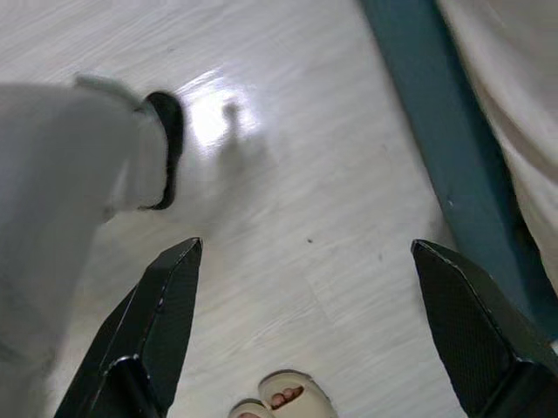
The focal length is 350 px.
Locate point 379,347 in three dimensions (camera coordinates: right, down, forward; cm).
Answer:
(20.3, 29.2, 70.8)

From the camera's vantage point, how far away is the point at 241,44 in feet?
1.847

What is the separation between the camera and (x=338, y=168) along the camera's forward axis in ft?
2.033

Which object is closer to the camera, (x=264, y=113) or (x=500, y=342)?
(x=500, y=342)

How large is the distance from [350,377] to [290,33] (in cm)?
65.7

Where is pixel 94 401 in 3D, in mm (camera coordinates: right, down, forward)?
(-33, 35, 62)

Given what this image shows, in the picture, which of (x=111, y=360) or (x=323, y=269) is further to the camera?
(x=323, y=269)

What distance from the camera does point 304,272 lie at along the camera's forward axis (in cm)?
65.5

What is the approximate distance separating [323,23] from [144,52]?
11.43 inches

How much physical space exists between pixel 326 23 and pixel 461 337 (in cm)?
58.7

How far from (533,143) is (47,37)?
659 millimetres

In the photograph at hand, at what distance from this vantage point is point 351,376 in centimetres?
71.0

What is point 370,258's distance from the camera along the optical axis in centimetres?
66.7

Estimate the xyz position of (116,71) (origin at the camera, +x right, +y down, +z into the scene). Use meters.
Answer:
(-0.257, -0.208, 0.552)

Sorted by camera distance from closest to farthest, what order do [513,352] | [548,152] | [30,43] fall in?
[513,352] < [548,152] < [30,43]

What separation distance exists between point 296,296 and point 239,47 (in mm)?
449

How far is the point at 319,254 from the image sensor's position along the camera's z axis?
65.2 cm

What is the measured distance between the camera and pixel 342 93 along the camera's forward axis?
1.955 feet

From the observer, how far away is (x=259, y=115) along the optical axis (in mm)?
590

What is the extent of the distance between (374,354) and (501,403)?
0.709 m

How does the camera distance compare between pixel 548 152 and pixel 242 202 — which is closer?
pixel 548 152

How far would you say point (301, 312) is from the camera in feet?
2.199

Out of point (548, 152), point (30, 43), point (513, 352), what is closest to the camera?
point (513, 352)
